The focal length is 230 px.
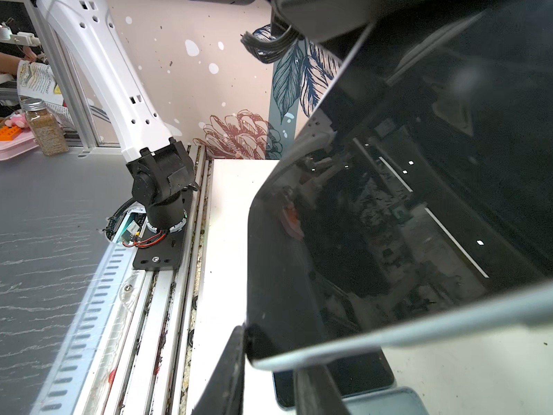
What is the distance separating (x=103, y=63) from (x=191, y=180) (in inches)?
6.99

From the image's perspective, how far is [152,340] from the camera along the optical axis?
299mm

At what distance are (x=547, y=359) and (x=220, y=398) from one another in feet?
1.661

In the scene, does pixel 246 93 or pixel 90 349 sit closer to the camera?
pixel 90 349

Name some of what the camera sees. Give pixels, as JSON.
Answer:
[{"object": "glossy screen", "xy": [442, 179]}]

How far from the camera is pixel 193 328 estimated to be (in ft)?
1.049

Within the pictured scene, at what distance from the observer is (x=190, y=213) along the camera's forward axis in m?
0.469

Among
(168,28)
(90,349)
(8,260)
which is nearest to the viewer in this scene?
(90,349)

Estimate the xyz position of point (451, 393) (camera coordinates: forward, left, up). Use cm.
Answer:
(29.5, -21.4, -21.3)

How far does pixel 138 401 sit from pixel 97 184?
0.423 metres

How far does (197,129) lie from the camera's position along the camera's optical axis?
2.163ft

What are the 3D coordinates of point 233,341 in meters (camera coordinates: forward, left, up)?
(0.083, 0.015, -0.044)

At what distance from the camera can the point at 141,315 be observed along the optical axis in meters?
0.320

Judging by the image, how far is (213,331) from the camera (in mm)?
315

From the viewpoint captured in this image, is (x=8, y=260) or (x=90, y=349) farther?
(x=8, y=260)

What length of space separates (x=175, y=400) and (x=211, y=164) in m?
0.479

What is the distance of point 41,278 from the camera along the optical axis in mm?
336

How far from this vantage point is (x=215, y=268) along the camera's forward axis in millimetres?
387
